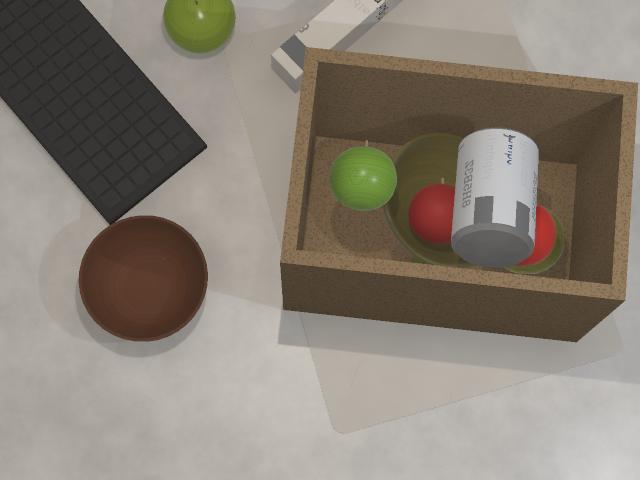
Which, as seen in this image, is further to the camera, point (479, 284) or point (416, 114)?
point (416, 114)

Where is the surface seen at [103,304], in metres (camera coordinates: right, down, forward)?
(-0.218, 0.065, 1.400)

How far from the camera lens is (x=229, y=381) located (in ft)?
4.592

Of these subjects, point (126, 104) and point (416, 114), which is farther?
point (126, 104)

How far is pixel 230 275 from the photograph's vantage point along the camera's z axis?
142.6 centimetres

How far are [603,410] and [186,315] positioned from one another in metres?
0.430

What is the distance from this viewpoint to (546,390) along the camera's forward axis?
1402mm

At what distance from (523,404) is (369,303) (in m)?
0.199

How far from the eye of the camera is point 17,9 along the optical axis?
147.3 cm

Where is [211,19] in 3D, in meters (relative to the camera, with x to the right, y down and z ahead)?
(-0.111, -0.225, 1.421)

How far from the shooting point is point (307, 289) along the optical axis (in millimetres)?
1302

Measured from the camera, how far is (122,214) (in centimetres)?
143.2

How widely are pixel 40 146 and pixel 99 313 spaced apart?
0.652ft

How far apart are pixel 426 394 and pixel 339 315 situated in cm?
11.8

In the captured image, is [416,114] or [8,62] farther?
[8,62]

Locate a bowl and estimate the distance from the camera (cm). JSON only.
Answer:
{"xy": [143, 278], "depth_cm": 142.0}

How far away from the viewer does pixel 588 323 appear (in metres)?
1.312

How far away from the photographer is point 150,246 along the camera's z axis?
4.663 ft
